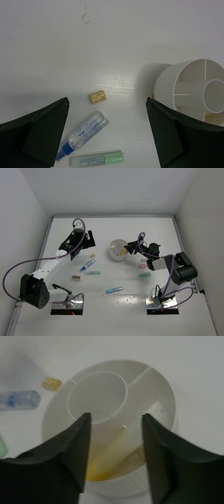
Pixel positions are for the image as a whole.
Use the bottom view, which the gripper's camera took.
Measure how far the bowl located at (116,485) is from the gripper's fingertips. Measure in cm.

roughly 6.9 cm

